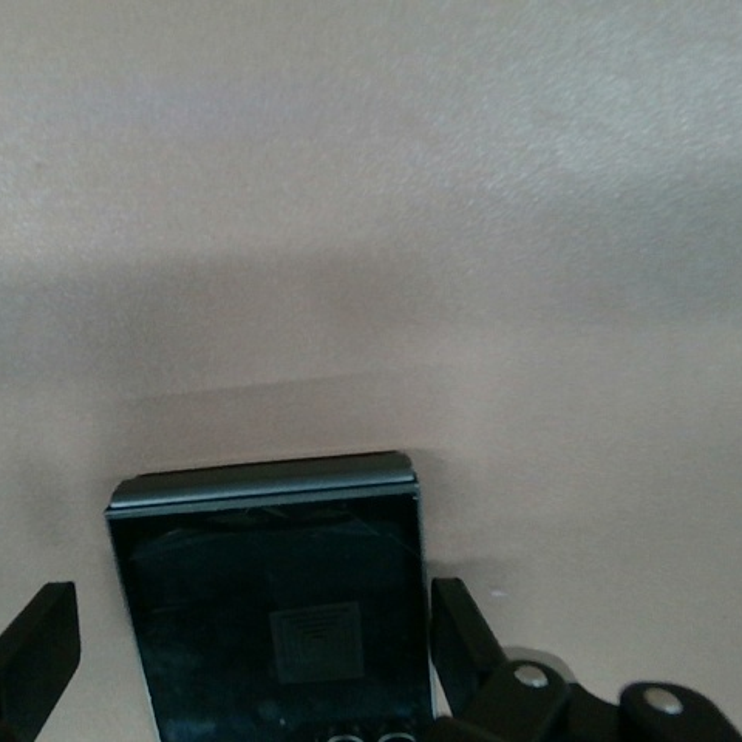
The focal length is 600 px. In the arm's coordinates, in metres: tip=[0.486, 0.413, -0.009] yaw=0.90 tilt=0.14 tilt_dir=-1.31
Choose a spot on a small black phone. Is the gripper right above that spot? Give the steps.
Small black phone: pixel (277, 603)
Where the gripper would land: (254, 591)
Offset right in the image ≈ 0.008 m
Offset up in the image ≈ 0.010 m
Image right, in the arm's axes = (cos(yaw), sin(yaw)) = (cos(0.90), sin(0.90)) = (0.622, 0.783)
Image up, in the arm's axes = (-sin(yaw), cos(yaw)) = (-0.783, 0.622)
Move = offset right * image right + offset up * image up = 0.008 * (0.622, 0.783) + 0.010 * (-0.783, 0.622) = (-0.003, 0.012) m
Goal = tip + move = (0.486, 0.413) + (-0.003, 0.012) = (0.483, 0.425) m
Length of the move = sqrt((-0.003)^2 + 0.012^2) = 0.012 m
Lined up (within 0.02 m)? 0.012 < 0.02, so yes
